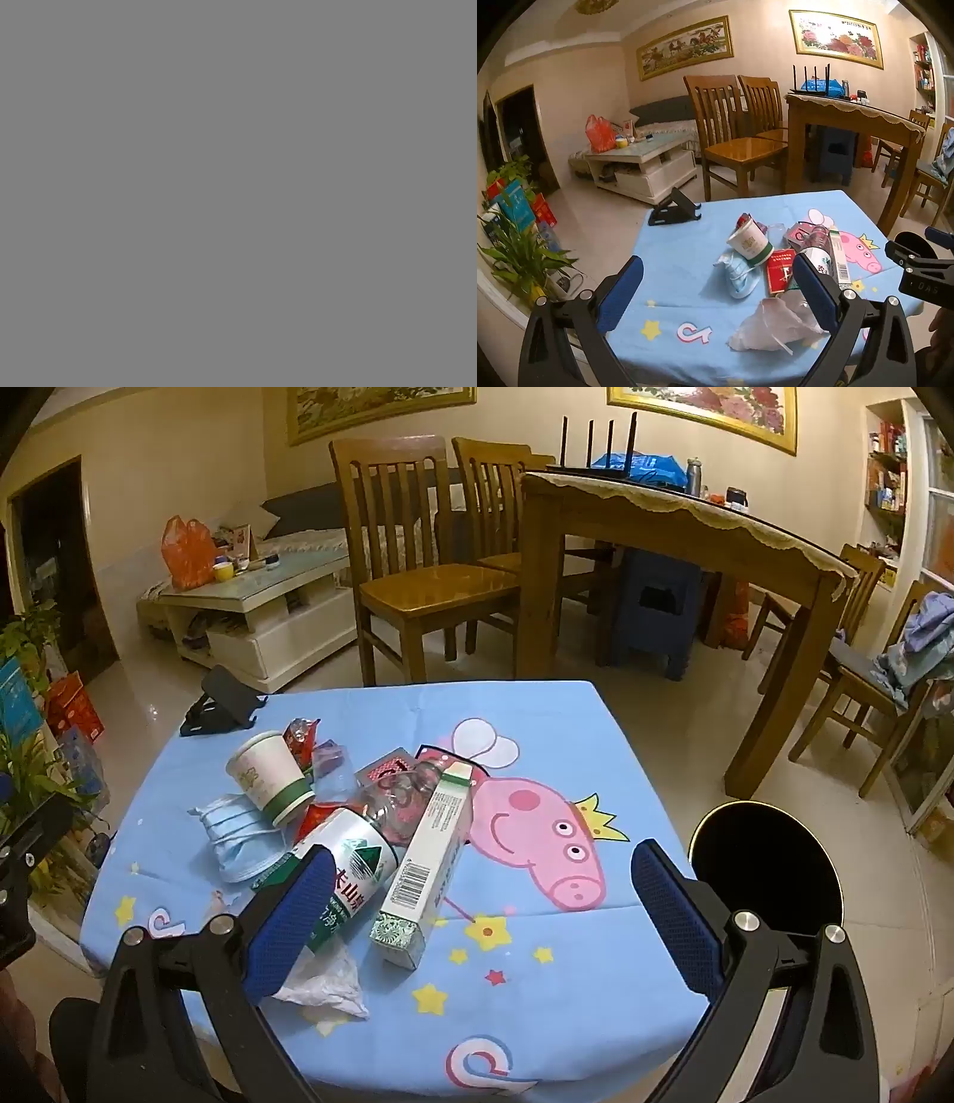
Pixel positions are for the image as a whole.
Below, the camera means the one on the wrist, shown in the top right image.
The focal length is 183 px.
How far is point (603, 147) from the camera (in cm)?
153.1
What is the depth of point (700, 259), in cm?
37.1
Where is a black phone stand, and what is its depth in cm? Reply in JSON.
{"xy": [675, 209], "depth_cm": 50.7}
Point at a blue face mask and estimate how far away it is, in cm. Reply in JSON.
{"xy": [739, 277], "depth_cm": 27.7}
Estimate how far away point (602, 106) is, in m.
2.56
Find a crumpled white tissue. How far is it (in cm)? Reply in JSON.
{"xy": [778, 327], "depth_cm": 18.1}
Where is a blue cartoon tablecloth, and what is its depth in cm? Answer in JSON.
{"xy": [685, 262], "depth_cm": 36.7}
